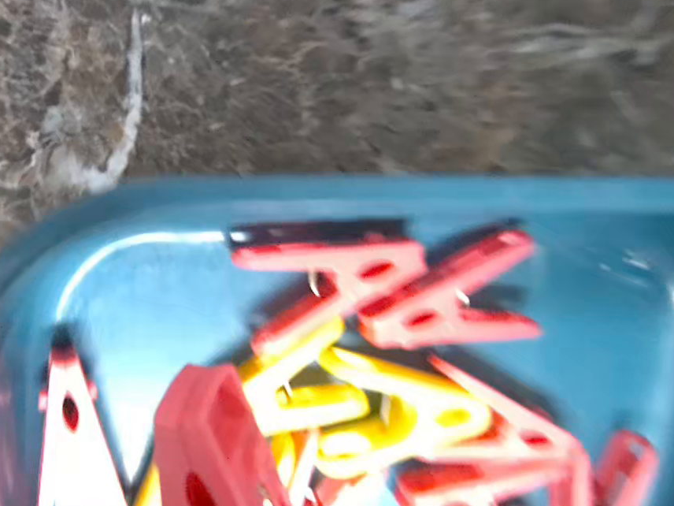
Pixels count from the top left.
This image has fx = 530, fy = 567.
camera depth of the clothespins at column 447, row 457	19.4 cm
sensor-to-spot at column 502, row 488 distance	19.9 cm
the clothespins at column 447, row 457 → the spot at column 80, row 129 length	15.4 cm
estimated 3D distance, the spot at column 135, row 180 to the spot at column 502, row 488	15.3 cm
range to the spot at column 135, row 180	15.0 cm
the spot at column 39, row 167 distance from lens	13.8 cm
